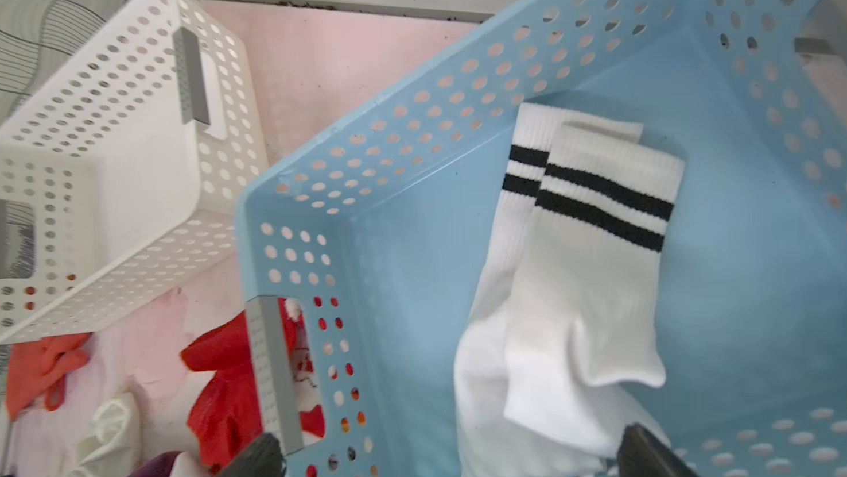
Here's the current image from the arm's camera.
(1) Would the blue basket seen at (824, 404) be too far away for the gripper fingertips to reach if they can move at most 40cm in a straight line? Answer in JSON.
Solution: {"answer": false}
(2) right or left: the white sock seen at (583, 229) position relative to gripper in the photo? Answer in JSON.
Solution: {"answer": "right"}
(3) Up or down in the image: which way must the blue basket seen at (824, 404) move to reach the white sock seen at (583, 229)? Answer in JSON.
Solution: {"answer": "up"}
